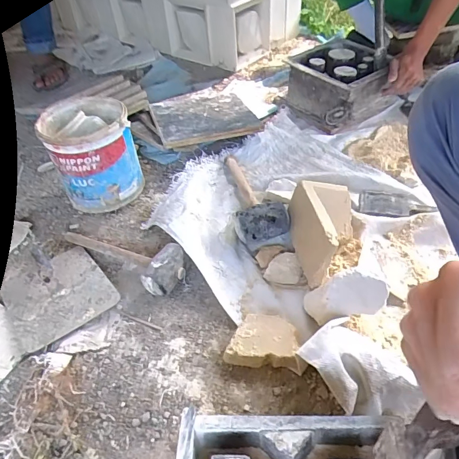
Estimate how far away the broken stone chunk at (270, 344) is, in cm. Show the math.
Edge pixels: (224, 351), (307, 364)
Actual size ≈ 13.0 cm
Size in the image = √((307 - 224)² + (364 - 351)²) = 84 px
Focal length ≈ 390 px
Depth = focal length × actual size / size in the image = 390 × 13.0 / 84 = 60.4 cm
